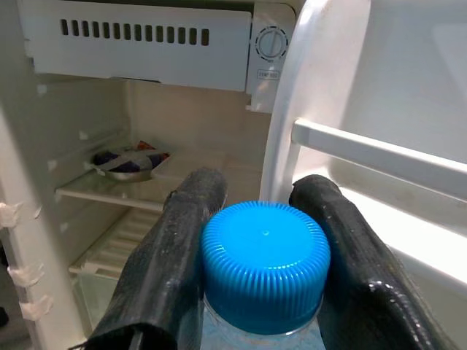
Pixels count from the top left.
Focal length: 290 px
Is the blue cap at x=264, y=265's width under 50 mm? Yes.
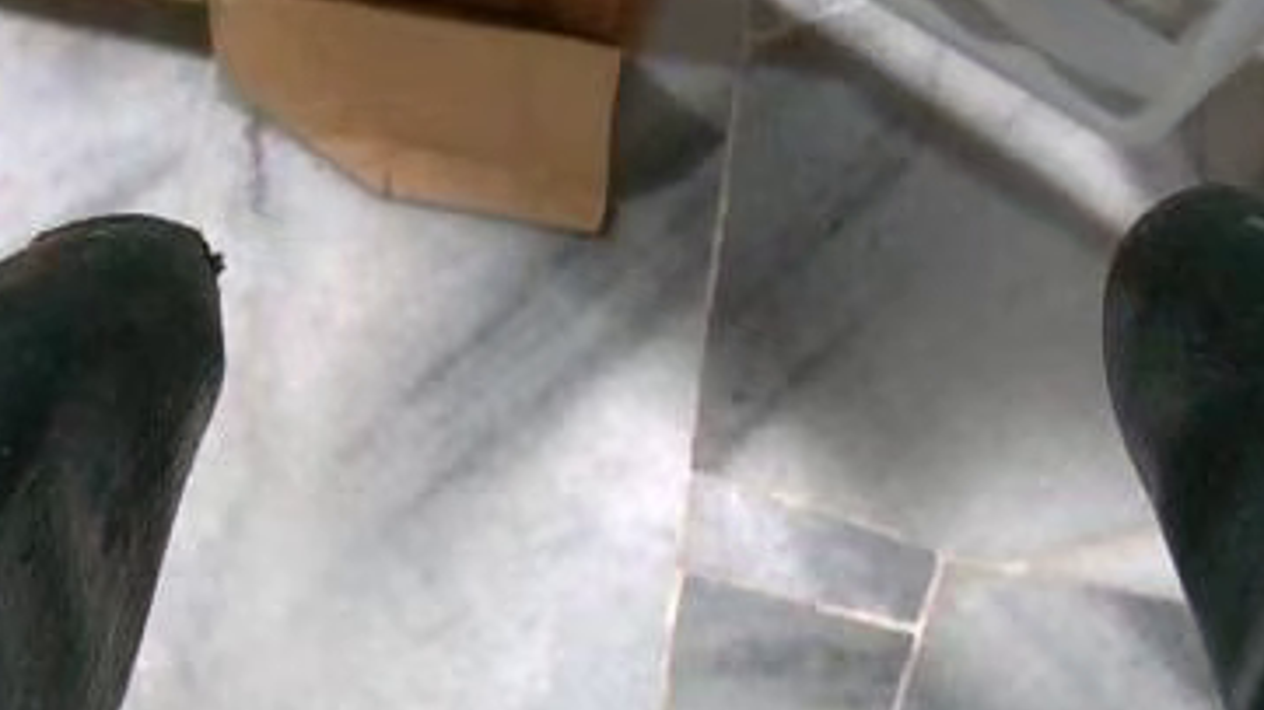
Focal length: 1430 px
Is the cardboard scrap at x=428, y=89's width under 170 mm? Yes.
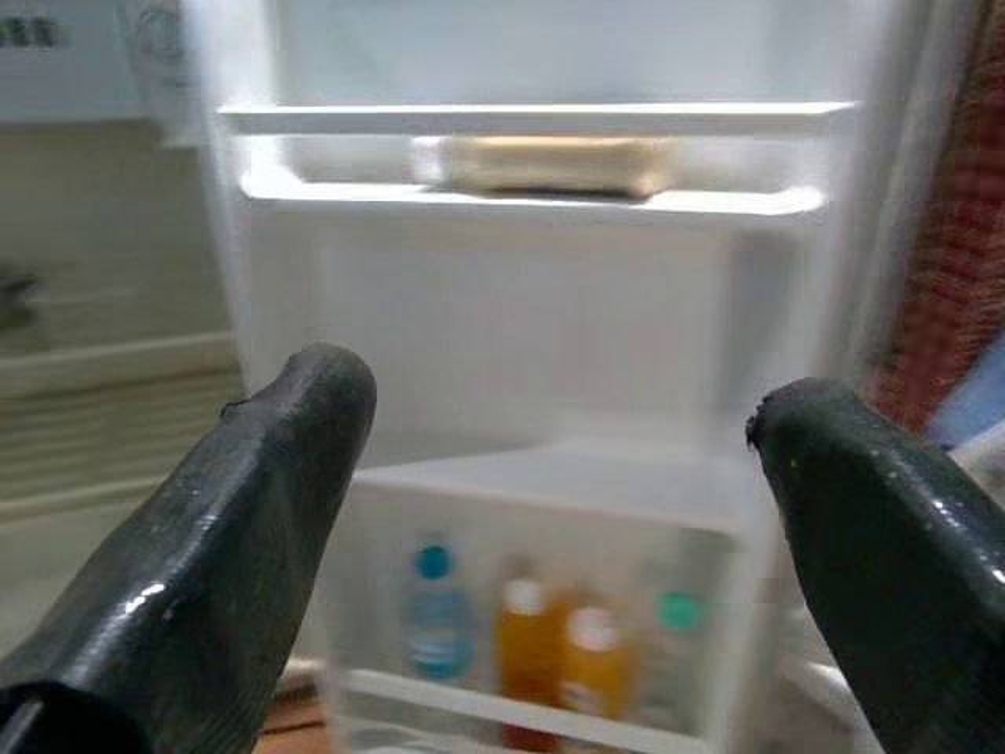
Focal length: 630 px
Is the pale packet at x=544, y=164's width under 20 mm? No.
